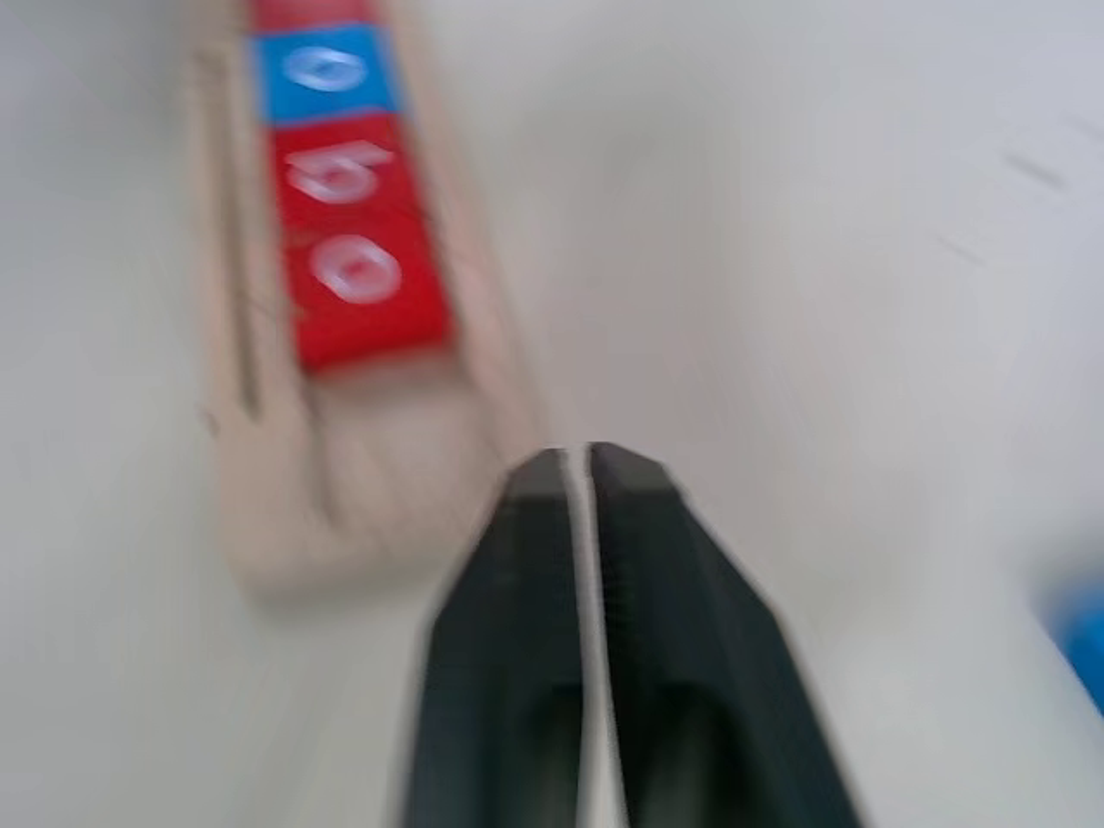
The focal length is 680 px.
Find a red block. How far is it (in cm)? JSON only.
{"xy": [338, 171], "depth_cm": 14.3}
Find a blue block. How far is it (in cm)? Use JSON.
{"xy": [319, 73], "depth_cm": 15.4}
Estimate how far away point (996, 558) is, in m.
0.147
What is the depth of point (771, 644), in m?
0.066
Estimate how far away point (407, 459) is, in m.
0.131
